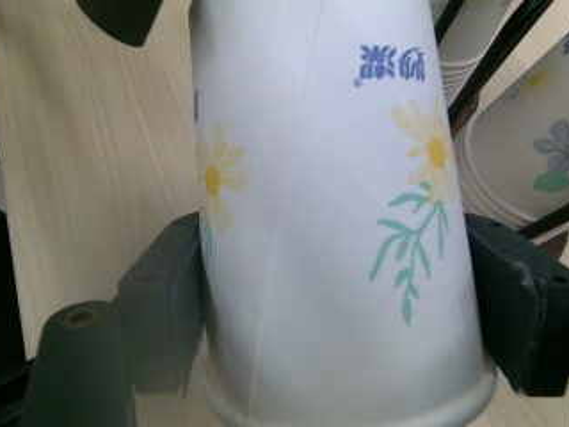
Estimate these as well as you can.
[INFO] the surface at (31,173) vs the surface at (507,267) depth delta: 16.5 cm
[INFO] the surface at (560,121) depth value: 13.6 cm
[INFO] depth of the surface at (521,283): 6.1 cm
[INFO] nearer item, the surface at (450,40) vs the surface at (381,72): the surface at (381,72)
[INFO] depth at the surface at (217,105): 6.6 cm
